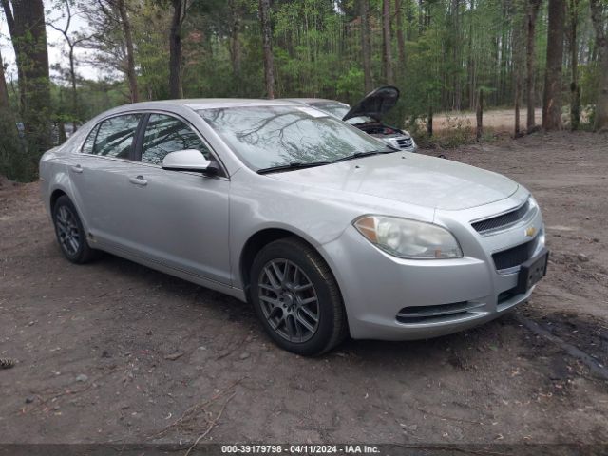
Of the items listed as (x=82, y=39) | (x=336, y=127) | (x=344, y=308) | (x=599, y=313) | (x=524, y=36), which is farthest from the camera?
(x=82, y=39)

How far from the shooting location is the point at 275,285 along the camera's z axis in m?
3.46

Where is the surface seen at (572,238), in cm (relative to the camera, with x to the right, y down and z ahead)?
(287, 12, 576)

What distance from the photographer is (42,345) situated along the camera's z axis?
376 cm

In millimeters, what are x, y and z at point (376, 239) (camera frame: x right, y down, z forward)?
(402, 66, 2979)

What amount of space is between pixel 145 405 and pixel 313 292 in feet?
3.75

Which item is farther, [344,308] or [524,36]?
[524,36]

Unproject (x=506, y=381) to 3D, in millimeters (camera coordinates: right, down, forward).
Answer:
(1162, 879, 3086)

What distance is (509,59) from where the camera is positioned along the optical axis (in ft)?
125

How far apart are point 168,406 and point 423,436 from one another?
54.3 inches

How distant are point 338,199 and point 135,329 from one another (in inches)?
73.2

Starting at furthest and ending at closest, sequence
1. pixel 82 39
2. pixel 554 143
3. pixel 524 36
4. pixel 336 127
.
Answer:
pixel 82 39 → pixel 524 36 → pixel 554 143 → pixel 336 127

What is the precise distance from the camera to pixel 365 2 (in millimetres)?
19094

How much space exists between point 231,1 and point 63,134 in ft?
33.5

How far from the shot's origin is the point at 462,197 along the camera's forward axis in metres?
3.27

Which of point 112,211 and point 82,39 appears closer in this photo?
point 112,211

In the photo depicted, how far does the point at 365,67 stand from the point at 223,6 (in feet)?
17.1

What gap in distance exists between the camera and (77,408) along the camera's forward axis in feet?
9.80

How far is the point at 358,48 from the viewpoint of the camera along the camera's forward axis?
34.0 m

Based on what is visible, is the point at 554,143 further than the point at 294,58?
No

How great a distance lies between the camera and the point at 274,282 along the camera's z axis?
11.4ft

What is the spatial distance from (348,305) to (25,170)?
10457 mm

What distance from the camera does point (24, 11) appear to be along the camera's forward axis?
16406 mm
